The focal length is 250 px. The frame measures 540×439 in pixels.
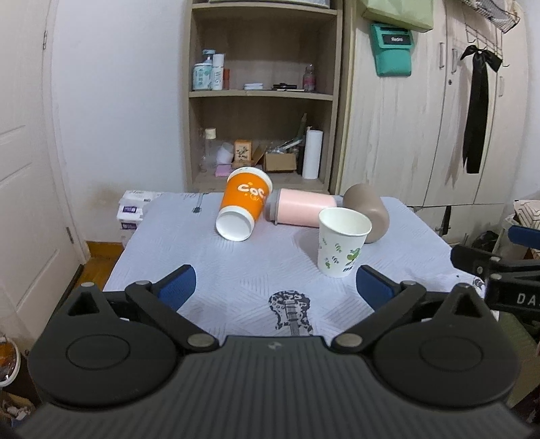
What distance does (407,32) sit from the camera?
545 millimetres

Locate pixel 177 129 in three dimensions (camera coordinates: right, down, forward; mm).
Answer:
(-437, -359, 1054)

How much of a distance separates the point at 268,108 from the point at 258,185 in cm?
66.3

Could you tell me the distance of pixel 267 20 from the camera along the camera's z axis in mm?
736

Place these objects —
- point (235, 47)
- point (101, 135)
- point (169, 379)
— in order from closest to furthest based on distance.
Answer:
point (169, 379) → point (235, 47) → point (101, 135)

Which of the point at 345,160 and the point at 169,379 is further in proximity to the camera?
the point at 345,160

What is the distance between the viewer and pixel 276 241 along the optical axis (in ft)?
1.34

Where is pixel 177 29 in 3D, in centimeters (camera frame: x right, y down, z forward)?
(-41.8, -78.2, 84.1)

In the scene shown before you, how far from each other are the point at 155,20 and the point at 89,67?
15.76 inches

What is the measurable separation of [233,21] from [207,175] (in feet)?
1.99

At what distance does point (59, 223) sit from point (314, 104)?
1.43m

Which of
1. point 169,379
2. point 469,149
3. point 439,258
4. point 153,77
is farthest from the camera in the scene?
point 153,77

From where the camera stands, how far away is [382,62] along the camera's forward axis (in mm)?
613

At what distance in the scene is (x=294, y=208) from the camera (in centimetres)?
42.9

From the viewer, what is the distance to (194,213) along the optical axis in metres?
0.48

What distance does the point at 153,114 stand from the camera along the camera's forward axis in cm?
100.7

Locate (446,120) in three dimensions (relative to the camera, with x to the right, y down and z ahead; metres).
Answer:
(0.636, -0.322, 0.724)

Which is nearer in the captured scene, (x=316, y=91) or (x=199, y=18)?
(x=199, y=18)

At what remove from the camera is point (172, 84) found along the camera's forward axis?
95.8cm

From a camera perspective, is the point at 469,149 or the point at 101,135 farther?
the point at 101,135

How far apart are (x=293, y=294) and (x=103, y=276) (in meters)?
1.35

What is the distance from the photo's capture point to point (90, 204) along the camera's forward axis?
1156mm

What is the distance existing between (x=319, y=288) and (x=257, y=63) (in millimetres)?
912
